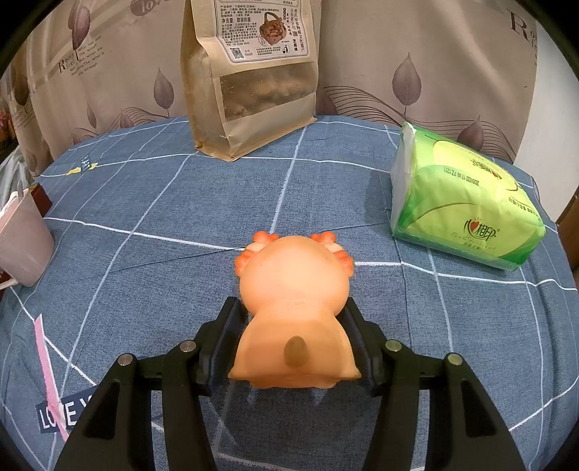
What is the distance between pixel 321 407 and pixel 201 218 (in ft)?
0.513

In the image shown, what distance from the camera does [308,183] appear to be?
19.4cm

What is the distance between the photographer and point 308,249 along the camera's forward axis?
10.2 cm

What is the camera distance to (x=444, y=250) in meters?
0.137

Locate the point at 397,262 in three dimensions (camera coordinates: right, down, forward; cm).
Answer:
(7.5, 1.1, 14.0)

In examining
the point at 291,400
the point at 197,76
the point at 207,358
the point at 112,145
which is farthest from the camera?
the point at 112,145

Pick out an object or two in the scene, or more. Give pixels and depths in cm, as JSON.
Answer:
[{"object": "orange toy", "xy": [295, 308], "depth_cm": 8.5}]

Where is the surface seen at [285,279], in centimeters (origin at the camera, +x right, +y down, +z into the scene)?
(-0.1, 1.4, 9.4)

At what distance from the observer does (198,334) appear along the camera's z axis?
8.0 centimetres

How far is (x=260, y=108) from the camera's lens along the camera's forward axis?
21.1cm

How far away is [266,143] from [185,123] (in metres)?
0.190

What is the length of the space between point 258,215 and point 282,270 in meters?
0.084

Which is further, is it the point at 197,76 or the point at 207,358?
the point at 197,76

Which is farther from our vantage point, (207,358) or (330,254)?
(330,254)

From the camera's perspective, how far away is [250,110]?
0.663 feet

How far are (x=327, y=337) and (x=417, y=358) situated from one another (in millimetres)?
36

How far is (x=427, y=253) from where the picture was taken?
145 millimetres

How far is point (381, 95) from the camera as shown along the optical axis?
0.278 metres
